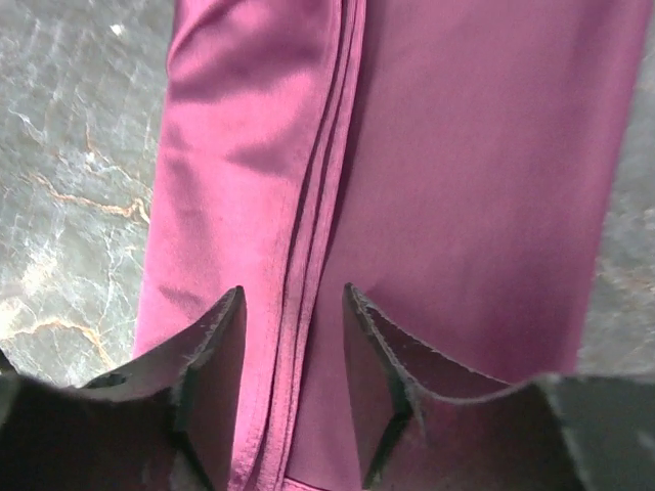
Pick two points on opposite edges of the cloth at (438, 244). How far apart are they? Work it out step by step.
True span: about 16.5 cm
Edges: (148, 241), (597, 246)
Span in pixels = sqrt((597 - 148)^2 + (246 - 241)^2) = 449 px
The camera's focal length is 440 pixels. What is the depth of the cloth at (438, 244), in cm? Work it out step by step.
Distance = focal length * true span / span in pixels = 440 * 16.5 / 449 = 16.2 cm
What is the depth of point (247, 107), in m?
0.17
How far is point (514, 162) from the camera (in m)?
0.15
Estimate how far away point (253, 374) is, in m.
0.18
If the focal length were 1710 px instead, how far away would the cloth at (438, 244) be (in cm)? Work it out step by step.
Distance = focal length * true span / span in pixels = 1710 * 16.5 / 449 = 62.8 cm
